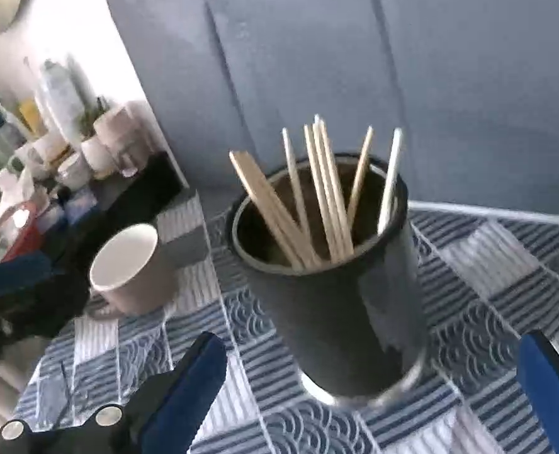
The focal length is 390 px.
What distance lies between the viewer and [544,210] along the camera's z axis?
1.122ft

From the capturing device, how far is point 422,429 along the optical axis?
0.249m

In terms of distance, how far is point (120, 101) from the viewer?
59.4 cm

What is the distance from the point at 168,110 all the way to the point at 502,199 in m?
0.466

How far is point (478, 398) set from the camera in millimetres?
250

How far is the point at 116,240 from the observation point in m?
0.466

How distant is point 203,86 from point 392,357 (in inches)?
15.60

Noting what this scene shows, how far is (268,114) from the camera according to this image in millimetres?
452

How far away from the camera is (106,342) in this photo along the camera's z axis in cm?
43.5

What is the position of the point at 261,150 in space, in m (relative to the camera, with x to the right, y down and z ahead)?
(-0.025, -0.098, 0.500)

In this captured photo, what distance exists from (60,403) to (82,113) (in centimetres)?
48.4

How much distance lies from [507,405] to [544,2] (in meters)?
0.321

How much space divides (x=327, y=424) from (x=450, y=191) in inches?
10.83

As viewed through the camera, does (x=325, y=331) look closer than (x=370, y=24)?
Yes

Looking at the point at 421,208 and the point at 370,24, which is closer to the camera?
the point at 370,24

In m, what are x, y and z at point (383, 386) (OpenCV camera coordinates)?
(0.075, 0.122, 0.269)

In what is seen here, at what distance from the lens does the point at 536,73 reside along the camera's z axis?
0.838 ft

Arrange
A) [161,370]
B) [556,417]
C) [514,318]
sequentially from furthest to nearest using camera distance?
[161,370]
[514,318]
[556,417]

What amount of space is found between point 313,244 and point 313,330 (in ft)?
0.222

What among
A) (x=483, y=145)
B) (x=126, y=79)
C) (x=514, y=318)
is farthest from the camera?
(x=126, y=79)

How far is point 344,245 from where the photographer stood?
253mm

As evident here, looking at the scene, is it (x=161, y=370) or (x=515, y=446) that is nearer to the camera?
(x=515, y=446)

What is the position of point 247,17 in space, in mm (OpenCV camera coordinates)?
(-44, -220, 370)
